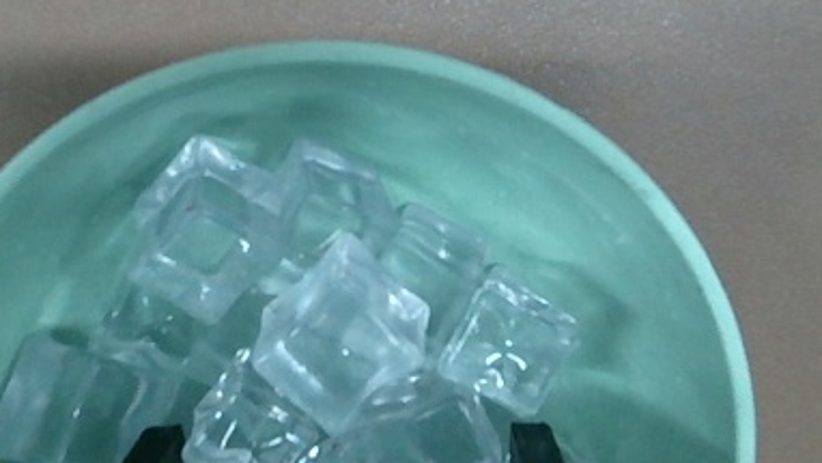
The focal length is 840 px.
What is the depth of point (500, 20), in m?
0.17
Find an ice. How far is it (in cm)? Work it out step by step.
Pixel: (338, 330)
Edge pixels: (286, 396), (394, 282)
Apparent size = √((394 - 286)² + (396 - 282)²) = 157 px
Actual size ≈ 2.9 cm
Distance = focal length × actual size / apparent size = 840 × 2.9 / 157 = 15.5 cm
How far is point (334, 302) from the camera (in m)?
0.15
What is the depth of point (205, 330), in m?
0.15
